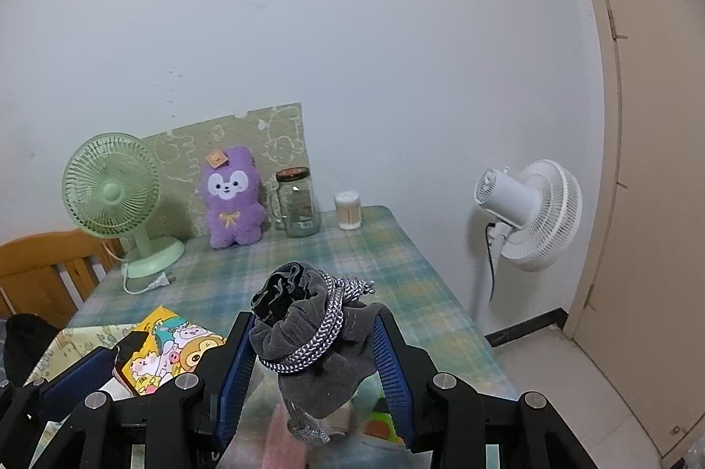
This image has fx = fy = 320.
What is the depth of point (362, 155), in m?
0.737
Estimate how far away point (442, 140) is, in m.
0.734
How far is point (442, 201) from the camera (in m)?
0.806
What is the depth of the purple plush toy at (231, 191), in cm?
71.7
